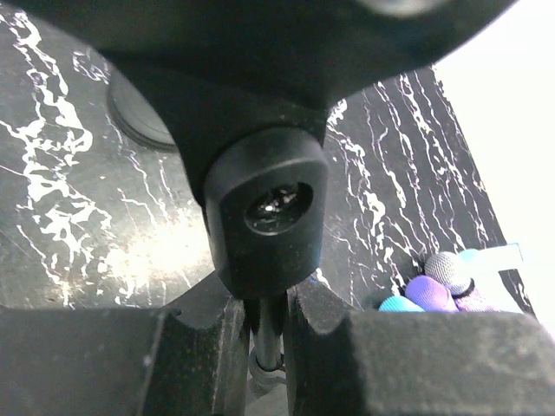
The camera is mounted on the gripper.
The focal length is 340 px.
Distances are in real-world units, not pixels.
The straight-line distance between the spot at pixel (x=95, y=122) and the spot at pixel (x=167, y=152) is 6.9 centimeters.
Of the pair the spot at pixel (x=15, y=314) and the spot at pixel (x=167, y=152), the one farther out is the spot at pixel (x=167, y=152).
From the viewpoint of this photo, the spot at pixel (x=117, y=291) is 28.8 centimeters away.
